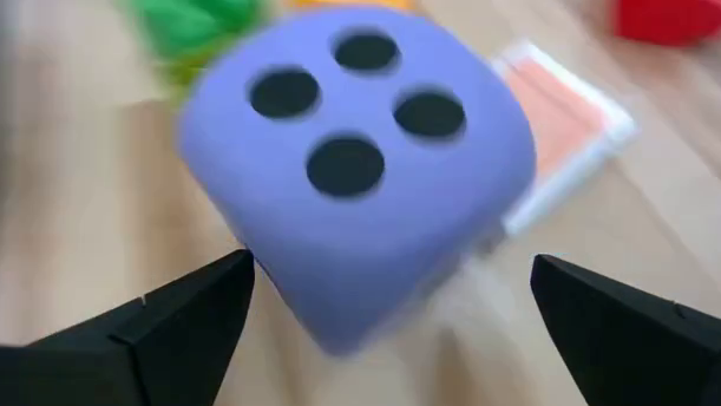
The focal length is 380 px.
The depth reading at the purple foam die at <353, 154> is 87mm.
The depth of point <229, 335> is 91mm.
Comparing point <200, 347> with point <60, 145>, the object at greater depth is point <60, 145>.
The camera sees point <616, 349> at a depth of 77mm.
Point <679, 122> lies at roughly 200mm from the camera.
